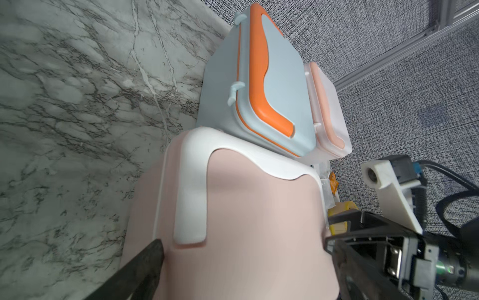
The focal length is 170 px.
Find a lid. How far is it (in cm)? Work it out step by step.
Location: (328, 119)
Endpoints: (312, 62), (338, 157)
Apparent size = √((338 − 312)² + (157 − 62)²) = 98 px
Physical size ≈ 22.2 cm
Depth = focal length × physical size / apparent size = 170 × 22.2 / 98 = 38.5 cm
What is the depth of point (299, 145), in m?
0.248
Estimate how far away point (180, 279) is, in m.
0.083
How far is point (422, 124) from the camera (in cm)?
60.4
